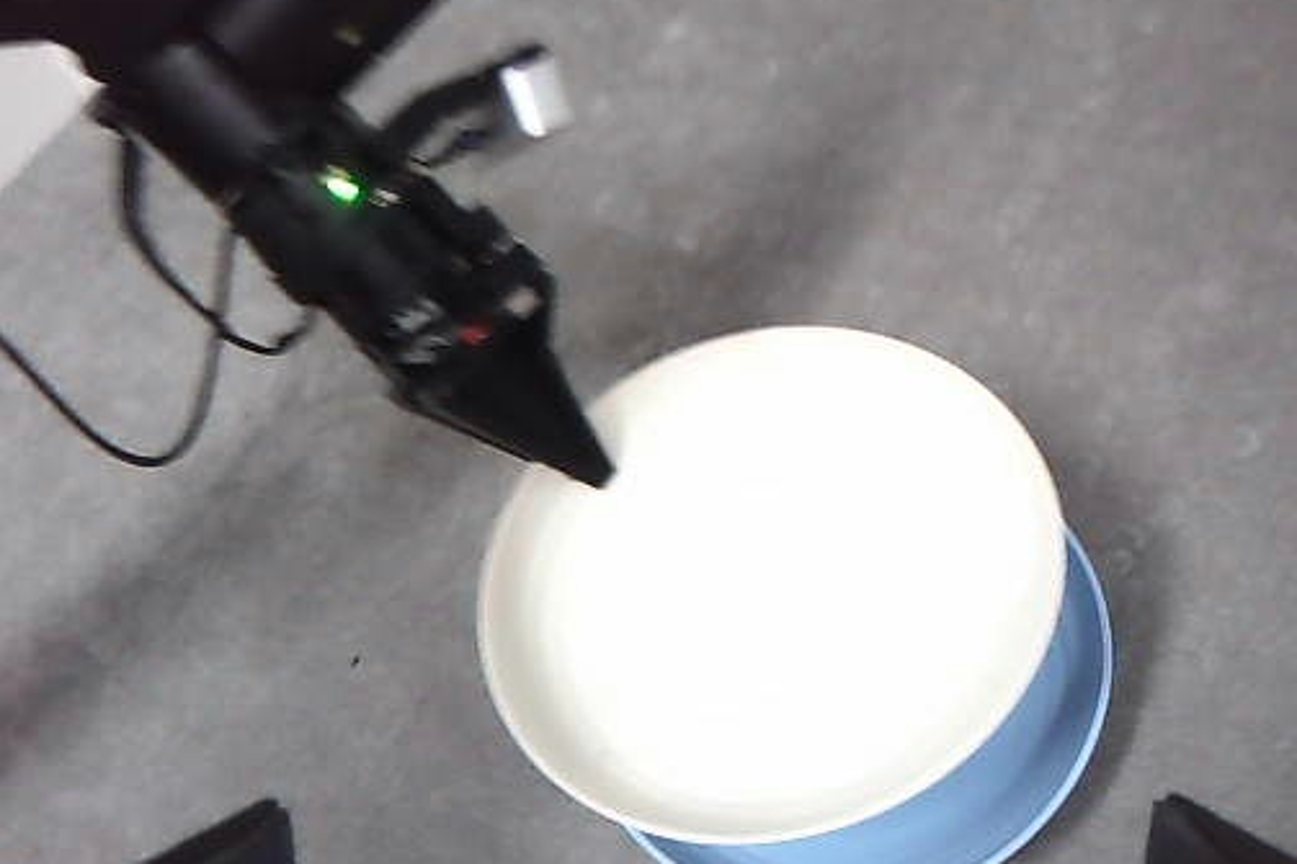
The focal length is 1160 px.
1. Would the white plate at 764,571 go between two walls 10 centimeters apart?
Nope
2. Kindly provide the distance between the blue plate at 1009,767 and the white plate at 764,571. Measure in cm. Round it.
Approximately 11 centimeters
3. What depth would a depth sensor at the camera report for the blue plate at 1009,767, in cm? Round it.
Approximately 41 centimeters
